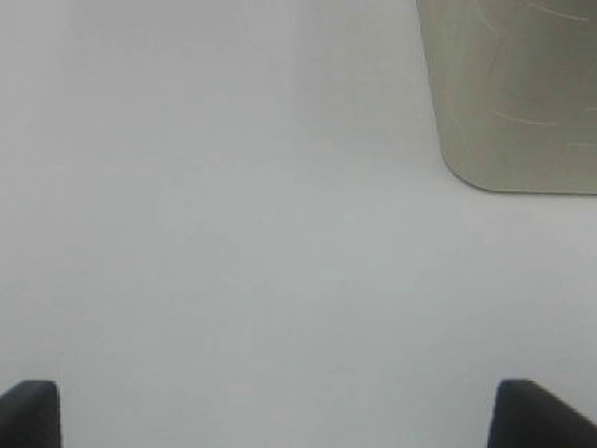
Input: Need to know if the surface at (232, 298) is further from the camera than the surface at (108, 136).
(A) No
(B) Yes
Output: A
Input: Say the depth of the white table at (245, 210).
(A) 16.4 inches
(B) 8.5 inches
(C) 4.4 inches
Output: A
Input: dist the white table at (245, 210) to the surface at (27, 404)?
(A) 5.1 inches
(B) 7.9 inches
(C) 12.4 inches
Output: C
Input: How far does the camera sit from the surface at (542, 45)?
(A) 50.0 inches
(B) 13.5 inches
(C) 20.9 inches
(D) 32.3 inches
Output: B
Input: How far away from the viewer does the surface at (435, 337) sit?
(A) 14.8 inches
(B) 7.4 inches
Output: A
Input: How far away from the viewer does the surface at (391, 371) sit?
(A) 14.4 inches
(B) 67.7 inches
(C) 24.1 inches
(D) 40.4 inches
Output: A
